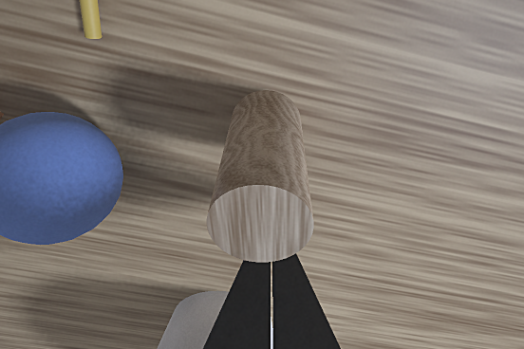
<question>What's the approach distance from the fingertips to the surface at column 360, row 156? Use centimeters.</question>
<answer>1.8 cm</answer>
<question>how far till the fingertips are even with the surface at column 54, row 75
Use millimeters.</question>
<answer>19 mm</answer>
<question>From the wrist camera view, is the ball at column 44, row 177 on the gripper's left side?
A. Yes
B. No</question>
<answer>A</answer>
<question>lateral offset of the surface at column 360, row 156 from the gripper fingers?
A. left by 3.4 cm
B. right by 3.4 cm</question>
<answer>B</answer>
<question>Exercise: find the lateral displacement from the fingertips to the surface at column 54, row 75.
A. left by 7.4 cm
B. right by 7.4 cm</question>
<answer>A</answer>
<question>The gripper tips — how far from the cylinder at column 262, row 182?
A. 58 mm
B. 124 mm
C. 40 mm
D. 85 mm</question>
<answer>A</answer>
